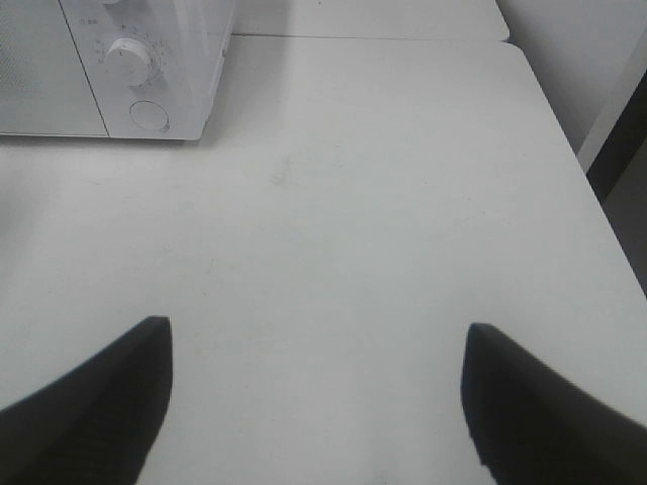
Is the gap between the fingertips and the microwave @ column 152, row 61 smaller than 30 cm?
No
